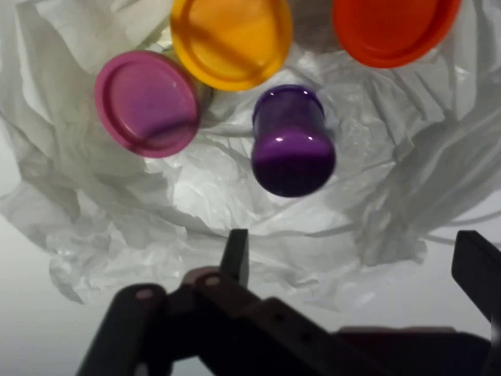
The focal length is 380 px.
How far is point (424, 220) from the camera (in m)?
0.280
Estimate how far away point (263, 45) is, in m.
0.164
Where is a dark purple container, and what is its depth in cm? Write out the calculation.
Pixel: (293, 157)
Opposite edges: (255, 141), (331, 141)
Span in pixels = 331 − 255 = 76 px
True span ≈ 3.7 cm
Depth = focal length × true span ÷ span in pixels = 380 × 3.7 ÷ 76 = 18.5 cm
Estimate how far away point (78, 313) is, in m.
0.389
